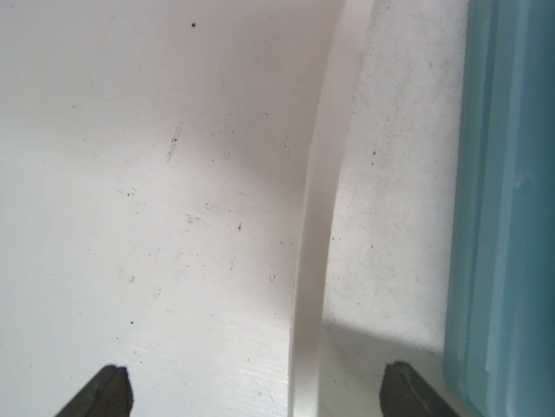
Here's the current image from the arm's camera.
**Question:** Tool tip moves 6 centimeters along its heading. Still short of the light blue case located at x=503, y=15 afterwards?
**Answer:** yes

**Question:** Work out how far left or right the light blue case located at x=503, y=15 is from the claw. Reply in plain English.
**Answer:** The lateral move that lines the hand up with the light blue case located at x=503, y=15 is 107 millimeters right.

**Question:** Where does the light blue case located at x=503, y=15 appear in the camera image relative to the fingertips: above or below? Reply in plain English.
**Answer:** In the camera image, the light blue case located at x=503, y=15 is above the fingertips.

